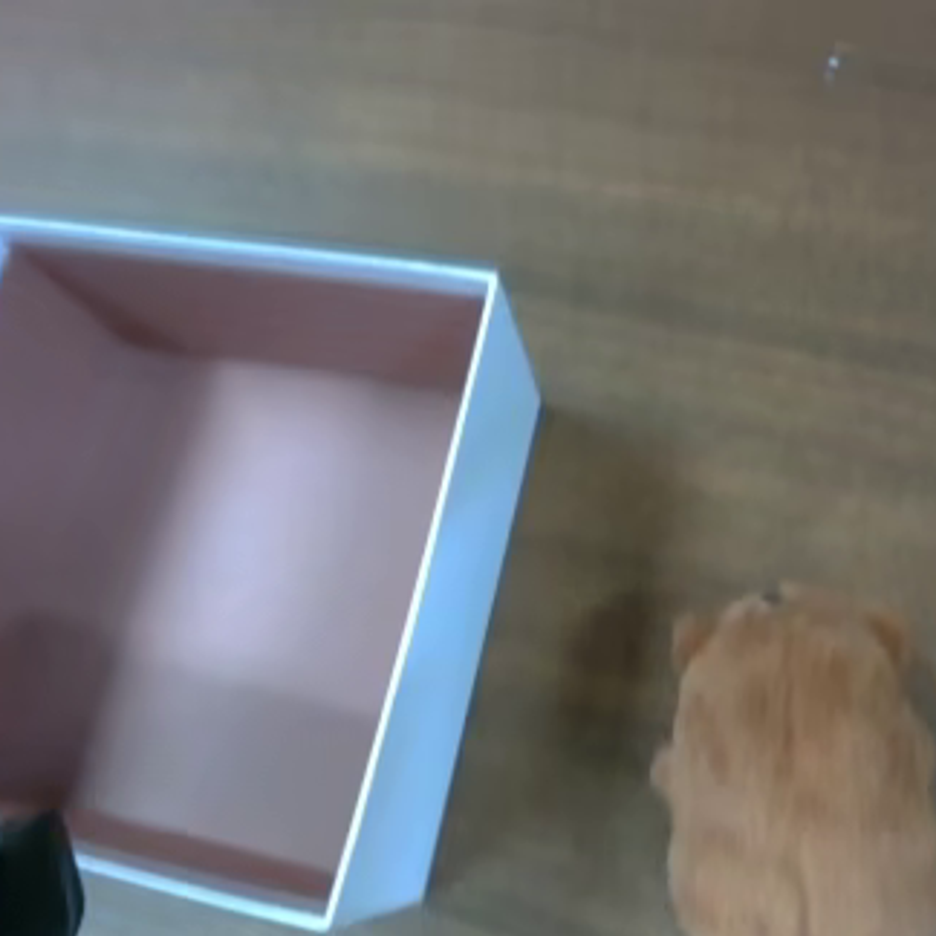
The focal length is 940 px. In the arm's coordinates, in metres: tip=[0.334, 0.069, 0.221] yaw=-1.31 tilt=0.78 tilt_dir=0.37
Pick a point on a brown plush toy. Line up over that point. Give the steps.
Brown plush toy: pixel (810, 856)
Spot straight below the gripper: (625, 858)
Offset right in the picture ≈ 0.051 m
Offset up in the picture ≈ 0.001 m
Picture right, in the arm's axes = (cos(yaw), sin(yaw)) = (cos(-1.31), sin(-1.31)) = (0.258, -0.966)
Picture up, in the arm's axes = (-sin(yaw), cos(yaw)) = (0.966, 0.258)
Move = offset right × picture right + offset up × picture up = 0.051 × (0.258, -0.966) + 0.001 × (0.966, 0.258) = (0.014, -0.049) m
Target = tip + move = (0.334, 0.069) + (0.014, -0.049) = (0.348, 0.020) m
Distance to move = √(0.014² + (-0.049)²) = 0.051 m
Lined up before moving (within 0.02 m)? 0.051 ≥ 0.02, so no
